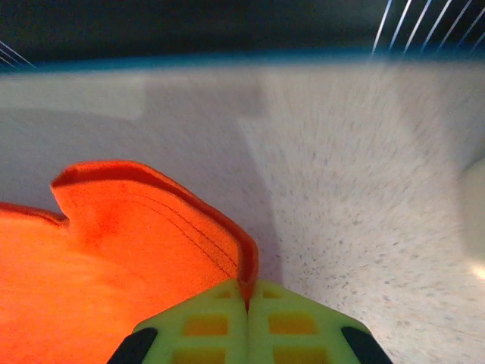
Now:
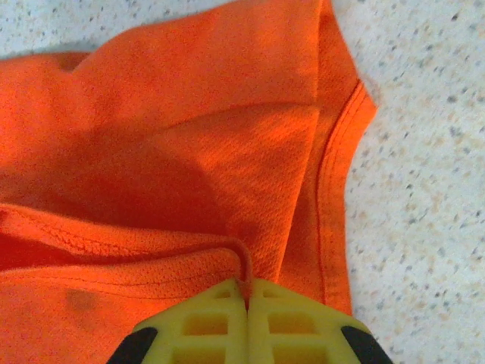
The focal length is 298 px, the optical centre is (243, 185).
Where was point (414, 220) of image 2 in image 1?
hidden
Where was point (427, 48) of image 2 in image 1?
[380, 255]
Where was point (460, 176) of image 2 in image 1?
[383, 319]
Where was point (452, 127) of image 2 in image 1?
[384, 295]
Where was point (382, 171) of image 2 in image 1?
[349, 308]
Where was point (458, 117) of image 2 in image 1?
[387, 291]
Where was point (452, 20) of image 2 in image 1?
[393, 245]
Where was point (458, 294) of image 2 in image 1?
out of view
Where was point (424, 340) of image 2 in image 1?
out of view
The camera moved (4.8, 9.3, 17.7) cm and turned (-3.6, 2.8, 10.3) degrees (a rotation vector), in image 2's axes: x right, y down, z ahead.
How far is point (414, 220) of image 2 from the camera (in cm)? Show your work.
In image 1: hidden, so can't triangulate
Depth by eye: about 13.2 cm
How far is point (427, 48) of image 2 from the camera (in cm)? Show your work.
In image 1: (380, 255)
Lens distortion: small
Corrected for the turn = (380, 255) rotated by (3.6, -2.8, -10.3) degrees = (370, 211)
Parallax in y = 211 - 48 = 163 px
Pixels from centre = 211 - 185 = 26 px
Depth = (focal length * move down - pixels from centre * move ahead) / parallax = (298 * 9.3 - 26 * 17.7) / 163 = (2771.4 - 460.2) / 163 = 2311.2 / 163 = 14.2 cm
